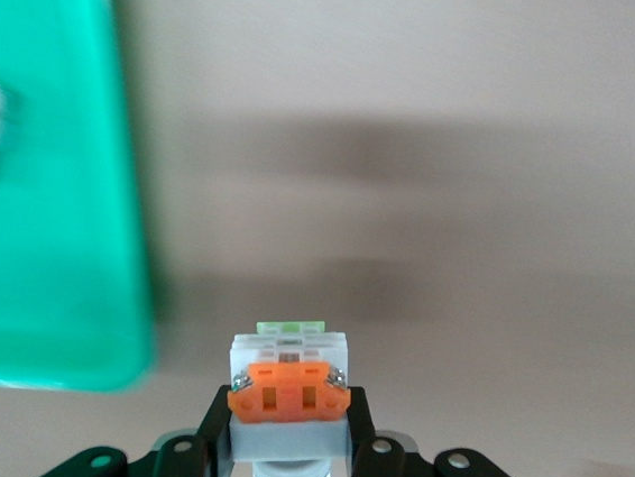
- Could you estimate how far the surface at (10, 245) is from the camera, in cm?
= 27.5
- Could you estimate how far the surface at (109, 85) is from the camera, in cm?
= 21.2
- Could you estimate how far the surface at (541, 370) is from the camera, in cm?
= 28.4
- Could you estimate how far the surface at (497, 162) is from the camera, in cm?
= 23.9
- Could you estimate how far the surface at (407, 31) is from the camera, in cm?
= 22.0
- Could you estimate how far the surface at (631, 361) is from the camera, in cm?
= 27.7
